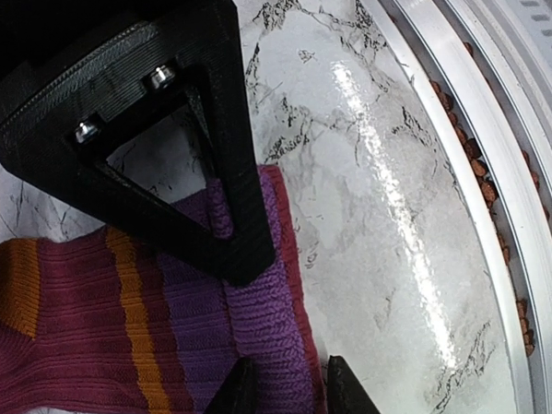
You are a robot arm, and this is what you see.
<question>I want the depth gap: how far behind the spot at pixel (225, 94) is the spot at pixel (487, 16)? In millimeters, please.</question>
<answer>Just about 43 mm.</answer>
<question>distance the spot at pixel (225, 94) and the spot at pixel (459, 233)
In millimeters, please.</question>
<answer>Somewhere around 93 mm.</answer>
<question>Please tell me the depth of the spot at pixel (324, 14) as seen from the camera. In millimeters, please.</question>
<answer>The camera is 121 mm from the spot at pixel (324, 14).</answer>
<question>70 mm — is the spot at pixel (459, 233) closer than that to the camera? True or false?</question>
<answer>False</answer>
